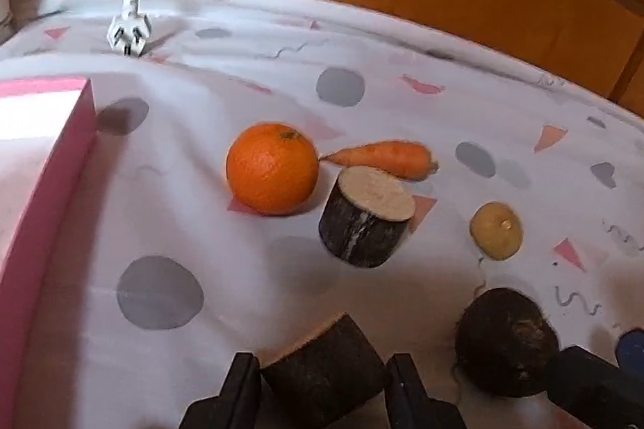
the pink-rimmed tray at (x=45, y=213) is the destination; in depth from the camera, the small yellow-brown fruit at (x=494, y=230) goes closer
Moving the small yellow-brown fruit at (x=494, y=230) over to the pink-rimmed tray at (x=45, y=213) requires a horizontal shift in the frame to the left.
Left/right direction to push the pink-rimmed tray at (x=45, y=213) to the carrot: right.
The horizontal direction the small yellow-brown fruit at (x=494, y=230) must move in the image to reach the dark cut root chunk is left.
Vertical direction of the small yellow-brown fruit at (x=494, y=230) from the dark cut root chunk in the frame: up
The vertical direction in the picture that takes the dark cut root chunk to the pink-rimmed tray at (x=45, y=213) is up.
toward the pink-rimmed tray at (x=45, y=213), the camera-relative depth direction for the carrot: closer
